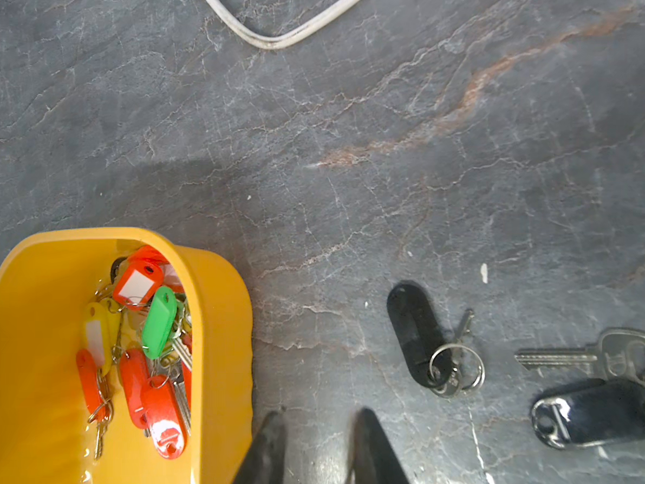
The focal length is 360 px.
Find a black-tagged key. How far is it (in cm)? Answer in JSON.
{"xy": [595, 412], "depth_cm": 15.7}
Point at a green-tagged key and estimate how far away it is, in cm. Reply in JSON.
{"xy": [165, 303], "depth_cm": 23.3}
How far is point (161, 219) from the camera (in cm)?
26.4
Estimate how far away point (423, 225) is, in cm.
19.5
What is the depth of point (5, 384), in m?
0.23
